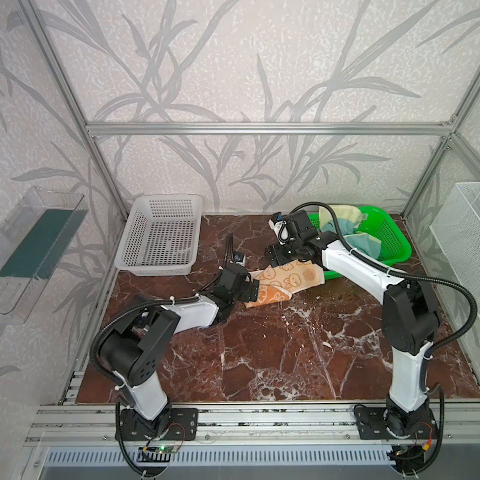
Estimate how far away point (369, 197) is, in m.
1.225
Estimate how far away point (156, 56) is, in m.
0.826
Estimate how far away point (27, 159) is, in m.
0.750
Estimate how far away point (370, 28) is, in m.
0.775
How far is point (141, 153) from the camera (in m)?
1.056
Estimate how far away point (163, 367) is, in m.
0.851
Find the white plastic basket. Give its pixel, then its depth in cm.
(161, 238), 115.6 cm
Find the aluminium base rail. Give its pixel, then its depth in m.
(476, 436), 0.746 m
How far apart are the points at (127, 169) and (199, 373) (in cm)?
76.8
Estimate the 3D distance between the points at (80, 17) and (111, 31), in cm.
7.3
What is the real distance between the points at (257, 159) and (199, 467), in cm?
93.6
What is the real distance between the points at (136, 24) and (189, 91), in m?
0.203
